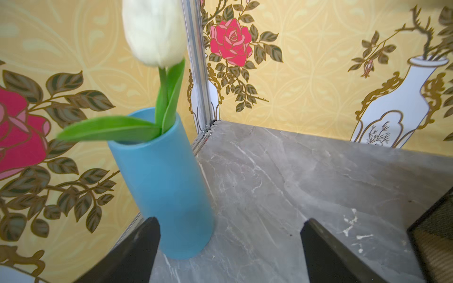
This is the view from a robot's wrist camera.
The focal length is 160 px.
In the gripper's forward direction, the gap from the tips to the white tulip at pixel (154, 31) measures 28mm.
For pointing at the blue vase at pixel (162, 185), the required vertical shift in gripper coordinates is down.
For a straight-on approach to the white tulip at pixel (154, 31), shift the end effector 36mm left and 96mm up.
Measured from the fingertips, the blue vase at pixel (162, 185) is 99mm away.
